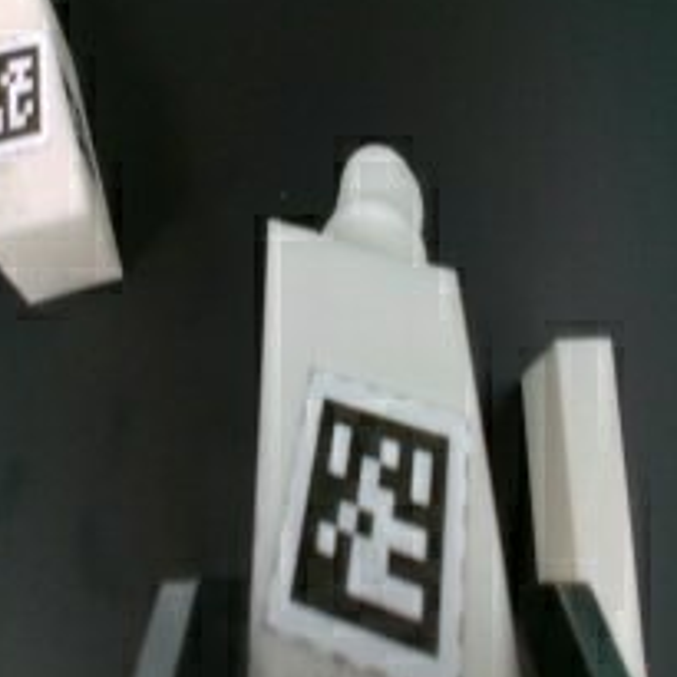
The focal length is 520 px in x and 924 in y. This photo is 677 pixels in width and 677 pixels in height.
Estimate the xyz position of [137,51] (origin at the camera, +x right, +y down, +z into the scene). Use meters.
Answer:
(-0.086, -0.069, 0.224)

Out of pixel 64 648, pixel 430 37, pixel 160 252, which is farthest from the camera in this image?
pixel 430 37

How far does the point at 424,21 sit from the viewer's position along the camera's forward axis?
239mm

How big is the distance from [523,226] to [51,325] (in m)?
0.194

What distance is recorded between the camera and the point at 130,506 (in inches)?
7.65

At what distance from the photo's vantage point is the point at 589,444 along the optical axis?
0.590 feet

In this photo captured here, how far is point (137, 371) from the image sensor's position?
0.203 meters

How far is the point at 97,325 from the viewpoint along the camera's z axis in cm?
20.4

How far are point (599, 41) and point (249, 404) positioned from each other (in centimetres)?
18.7

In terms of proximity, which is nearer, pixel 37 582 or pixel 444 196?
pixel 37 582

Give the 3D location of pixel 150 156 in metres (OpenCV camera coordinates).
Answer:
(-0.078, -0.042, 0.217)

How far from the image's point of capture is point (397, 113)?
23.0cm

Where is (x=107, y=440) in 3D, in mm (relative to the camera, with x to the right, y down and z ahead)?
(-87, 22, 197)

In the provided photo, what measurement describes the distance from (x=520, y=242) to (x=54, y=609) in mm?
199

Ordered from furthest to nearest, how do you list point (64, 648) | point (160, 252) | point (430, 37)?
point (430, 37) → point (160, 252) → point (64, 648)

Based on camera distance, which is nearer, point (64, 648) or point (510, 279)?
point (64, 648)

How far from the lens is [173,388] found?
20.3 centimetres

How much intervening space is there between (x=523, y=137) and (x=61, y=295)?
19.8 centimetres

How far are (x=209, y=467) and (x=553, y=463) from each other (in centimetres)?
12.7

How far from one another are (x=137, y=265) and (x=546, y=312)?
0.169 m

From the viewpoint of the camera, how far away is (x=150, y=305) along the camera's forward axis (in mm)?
207

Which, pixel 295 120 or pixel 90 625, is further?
pixel 295 120

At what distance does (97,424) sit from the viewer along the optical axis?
7.80 inches
